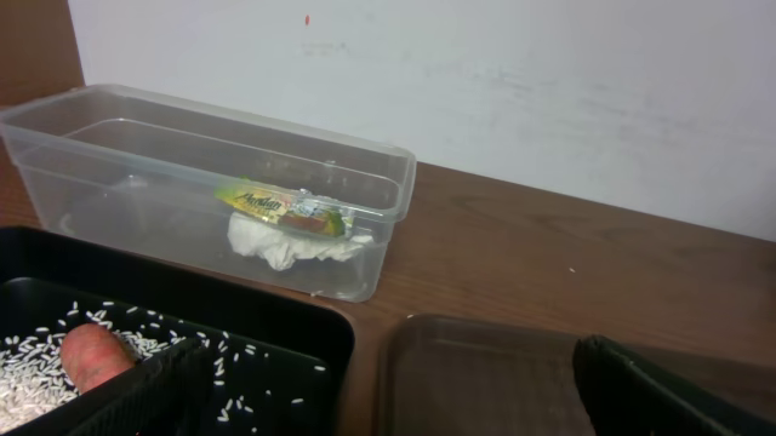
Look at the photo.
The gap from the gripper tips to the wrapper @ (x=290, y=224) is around 0.209m.
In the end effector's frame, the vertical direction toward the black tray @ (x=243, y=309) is down.
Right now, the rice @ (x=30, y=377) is 0.253m from the gripper tips.
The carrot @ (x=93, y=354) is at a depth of 0.217m.
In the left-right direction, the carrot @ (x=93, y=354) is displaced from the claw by 0.165m left.
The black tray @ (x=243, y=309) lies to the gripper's left.
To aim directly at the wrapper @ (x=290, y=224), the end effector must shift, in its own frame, down.
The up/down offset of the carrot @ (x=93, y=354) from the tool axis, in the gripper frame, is 0.091m down.
